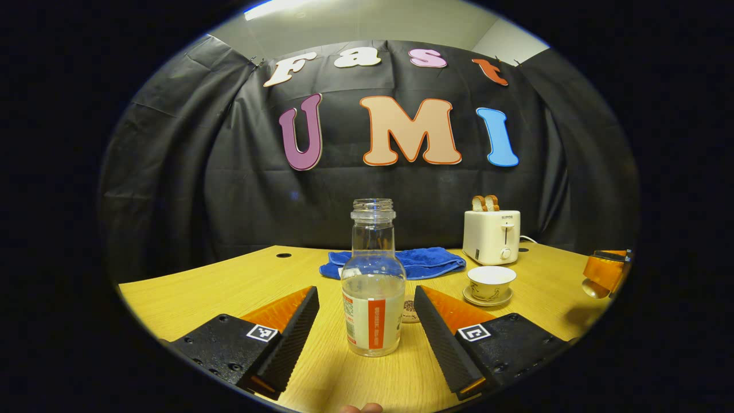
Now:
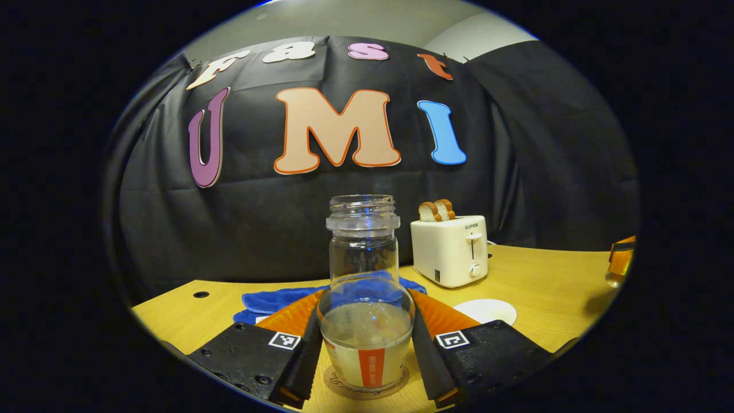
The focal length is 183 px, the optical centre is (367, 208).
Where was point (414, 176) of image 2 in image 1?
[472, 174]
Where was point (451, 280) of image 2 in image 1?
[485, 259]
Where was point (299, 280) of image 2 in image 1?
hidden
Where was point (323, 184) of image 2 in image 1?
[400, 175]
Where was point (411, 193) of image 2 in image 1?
[469, 188]
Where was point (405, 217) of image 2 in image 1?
[459, 206]
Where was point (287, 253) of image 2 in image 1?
hidden
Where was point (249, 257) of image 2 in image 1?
[333, 227]
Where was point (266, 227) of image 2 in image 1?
hidden
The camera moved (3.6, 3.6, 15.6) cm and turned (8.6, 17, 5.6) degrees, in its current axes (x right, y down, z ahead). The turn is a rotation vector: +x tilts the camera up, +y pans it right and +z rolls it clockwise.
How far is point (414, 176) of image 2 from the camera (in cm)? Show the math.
In image 1: (472, 174)
Lens distortion: too large to triangulate
Estimated depth ≈ 51.3 cm
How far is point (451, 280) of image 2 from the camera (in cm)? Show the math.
In image 1: (485, 259)
Lens distortion: too large to triangulate
Estimated depth ≈ 30.1 cm
